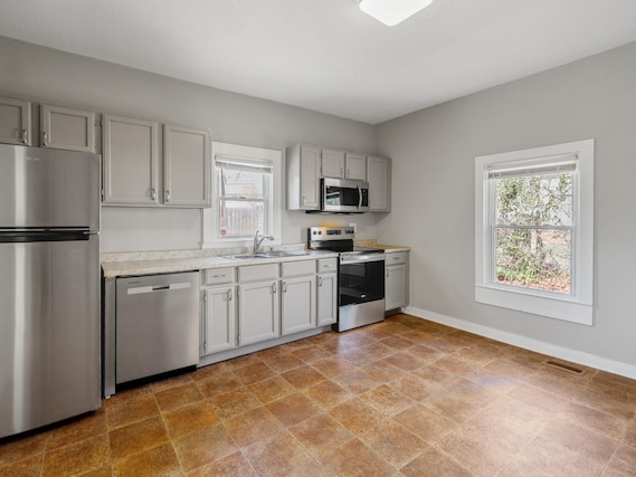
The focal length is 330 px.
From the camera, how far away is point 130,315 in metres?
2.42

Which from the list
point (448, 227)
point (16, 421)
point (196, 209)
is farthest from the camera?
point (448, 227)

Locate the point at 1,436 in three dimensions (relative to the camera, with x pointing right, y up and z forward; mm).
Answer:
(-1817, -1135, 1802)

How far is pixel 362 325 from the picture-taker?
4.06 meters

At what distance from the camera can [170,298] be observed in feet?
8.50

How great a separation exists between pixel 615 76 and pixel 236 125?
3536 millimetres

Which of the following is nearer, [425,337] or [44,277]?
[44,277]

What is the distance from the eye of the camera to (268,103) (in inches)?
155

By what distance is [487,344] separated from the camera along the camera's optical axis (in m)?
3.51

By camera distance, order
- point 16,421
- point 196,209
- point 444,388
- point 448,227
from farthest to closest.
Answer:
point 448,227
point 196,209
point 444,388
point 16,421

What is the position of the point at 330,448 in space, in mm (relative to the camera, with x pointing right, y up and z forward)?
(67, -1197, 1866)

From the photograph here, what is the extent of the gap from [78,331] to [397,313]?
3.70 metres

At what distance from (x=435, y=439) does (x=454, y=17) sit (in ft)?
9.31

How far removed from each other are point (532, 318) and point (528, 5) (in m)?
2.76

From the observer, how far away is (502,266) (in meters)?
3.69

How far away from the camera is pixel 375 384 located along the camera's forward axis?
261 cm

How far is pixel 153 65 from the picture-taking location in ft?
9.82

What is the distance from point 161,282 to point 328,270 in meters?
1.80

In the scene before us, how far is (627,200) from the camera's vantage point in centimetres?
283

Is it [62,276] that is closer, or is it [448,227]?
[62,276]

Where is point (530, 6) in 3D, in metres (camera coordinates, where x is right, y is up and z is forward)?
(1.45, 1.59, 2.30)

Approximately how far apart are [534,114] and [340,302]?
2.78 meters

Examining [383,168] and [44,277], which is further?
[383,168]
